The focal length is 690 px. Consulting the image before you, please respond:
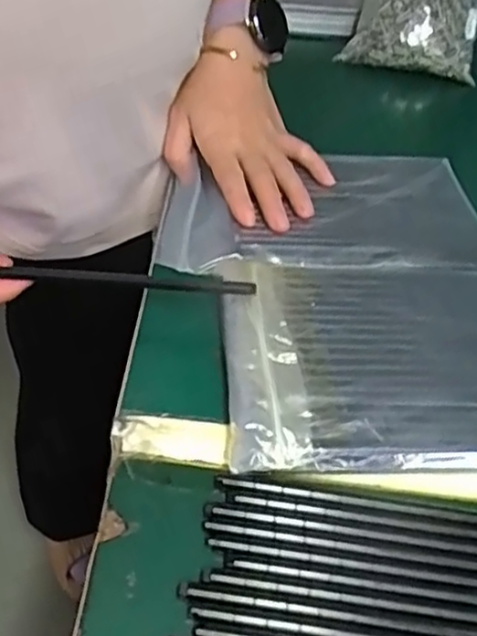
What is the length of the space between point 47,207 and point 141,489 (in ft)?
0.682

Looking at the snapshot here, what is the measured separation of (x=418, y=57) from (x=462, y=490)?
1.699ft

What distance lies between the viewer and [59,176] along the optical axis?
16.70 inches

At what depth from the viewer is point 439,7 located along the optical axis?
2.330 ft

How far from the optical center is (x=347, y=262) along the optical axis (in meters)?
0.459

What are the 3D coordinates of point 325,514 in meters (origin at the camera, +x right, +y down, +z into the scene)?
(0.041, 0.093, 0.328)

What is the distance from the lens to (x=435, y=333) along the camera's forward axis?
416mm

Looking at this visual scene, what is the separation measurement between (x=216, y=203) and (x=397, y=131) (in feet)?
0.964

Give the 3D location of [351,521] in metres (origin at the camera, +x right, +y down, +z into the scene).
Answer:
(0.053, 0.096, 0.329)

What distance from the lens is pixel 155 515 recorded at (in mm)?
323

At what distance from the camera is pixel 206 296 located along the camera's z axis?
1.338 ft

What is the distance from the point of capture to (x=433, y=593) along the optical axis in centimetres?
31.1

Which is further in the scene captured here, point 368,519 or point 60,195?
point 60,195

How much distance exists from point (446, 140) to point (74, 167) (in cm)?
42.3

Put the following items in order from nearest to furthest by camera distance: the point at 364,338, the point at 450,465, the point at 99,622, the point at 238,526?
the point at 99,622 < the point at 238,526 < the point at 450,465 < the point at 364,338

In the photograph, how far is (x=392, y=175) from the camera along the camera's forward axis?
0.534m

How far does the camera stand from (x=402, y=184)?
1.730ft

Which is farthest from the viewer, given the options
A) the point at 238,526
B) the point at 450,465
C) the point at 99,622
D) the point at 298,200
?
the point at 298,200

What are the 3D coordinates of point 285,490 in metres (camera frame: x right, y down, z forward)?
(0.023, 0.083, 0.336)

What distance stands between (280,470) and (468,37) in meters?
0.611

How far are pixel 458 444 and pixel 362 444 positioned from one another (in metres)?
0.050

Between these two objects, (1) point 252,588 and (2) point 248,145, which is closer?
(1) point 252,588

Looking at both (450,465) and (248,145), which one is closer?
(450,465)
